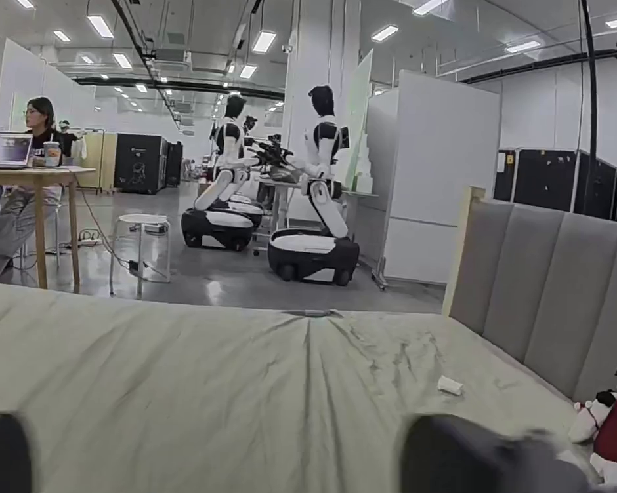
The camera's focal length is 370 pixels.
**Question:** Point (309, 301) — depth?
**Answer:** approx. 2.513 meters

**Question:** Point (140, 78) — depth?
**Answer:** approx. 7.107 meters

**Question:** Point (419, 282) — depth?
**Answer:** approx. 3.249 meters

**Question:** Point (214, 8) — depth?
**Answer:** approx. 7.027 meters

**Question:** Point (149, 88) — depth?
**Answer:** approx. 7.084 meters

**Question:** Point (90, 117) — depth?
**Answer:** approx. 6.839 meters

